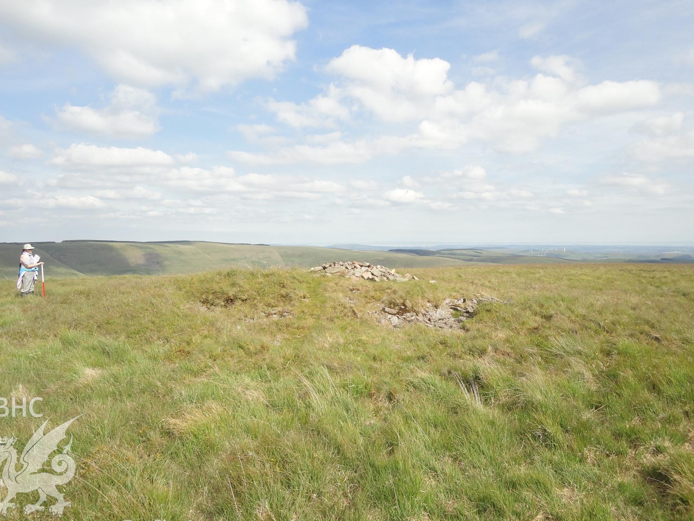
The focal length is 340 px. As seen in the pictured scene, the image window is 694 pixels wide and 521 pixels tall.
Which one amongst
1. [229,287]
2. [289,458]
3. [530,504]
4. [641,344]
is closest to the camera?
[530,504]

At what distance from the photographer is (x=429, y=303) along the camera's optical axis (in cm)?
1494

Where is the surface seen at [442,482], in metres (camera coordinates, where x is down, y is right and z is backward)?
(2.67, 1.16, -4.04)

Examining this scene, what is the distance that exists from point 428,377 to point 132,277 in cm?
2658

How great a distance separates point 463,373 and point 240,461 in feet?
16.5

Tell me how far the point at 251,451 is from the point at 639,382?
683cm

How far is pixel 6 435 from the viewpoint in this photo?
5.21 m

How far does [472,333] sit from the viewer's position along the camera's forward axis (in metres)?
10.4

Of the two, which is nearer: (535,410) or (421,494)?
(421,494)

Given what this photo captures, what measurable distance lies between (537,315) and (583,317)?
1.41 meters

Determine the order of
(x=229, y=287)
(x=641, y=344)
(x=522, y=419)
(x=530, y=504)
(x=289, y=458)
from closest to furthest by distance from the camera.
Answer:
(x=530, y=504) < (x=289, y=458) < (x=522, y=419) < (x=641, y=344) < (x=229, y=287)

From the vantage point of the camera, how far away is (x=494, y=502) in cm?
366

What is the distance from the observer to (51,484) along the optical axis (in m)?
4.07

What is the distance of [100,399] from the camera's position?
6.54 metres

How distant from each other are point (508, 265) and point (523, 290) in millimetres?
27825

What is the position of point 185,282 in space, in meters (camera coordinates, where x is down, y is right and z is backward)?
(1.05, -7.42, -15.97)

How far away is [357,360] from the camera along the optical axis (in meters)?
8.59

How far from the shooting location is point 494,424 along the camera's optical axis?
5238 mm

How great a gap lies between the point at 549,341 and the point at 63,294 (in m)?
22.0

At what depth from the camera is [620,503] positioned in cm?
350

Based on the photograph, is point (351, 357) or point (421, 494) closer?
point (421, 494)

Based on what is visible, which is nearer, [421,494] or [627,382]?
[421,494]

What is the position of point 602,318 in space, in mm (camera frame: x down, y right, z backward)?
(1947, 8459, -10950)
